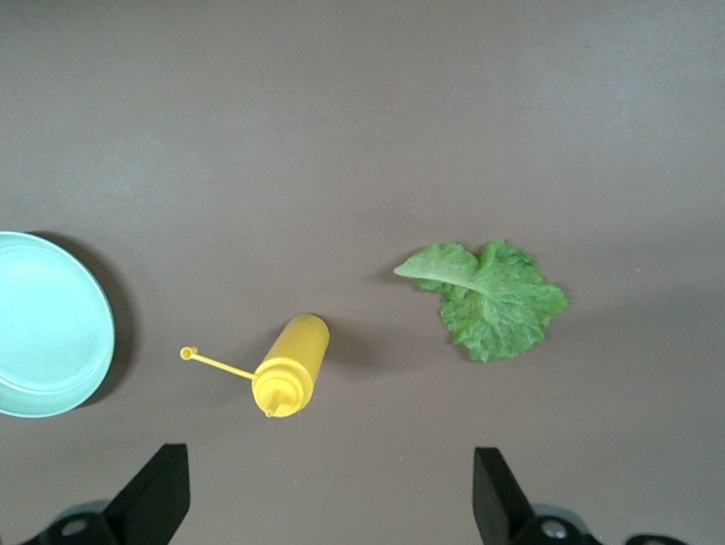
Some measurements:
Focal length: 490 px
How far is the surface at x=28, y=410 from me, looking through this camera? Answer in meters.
about 0.518 m
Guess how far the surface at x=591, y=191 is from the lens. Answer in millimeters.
about 470 mm
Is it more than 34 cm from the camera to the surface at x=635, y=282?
yes
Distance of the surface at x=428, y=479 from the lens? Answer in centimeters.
about 53.0 cm
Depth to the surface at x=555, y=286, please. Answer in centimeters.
about 47.5 cm
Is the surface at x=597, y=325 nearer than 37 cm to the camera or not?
no
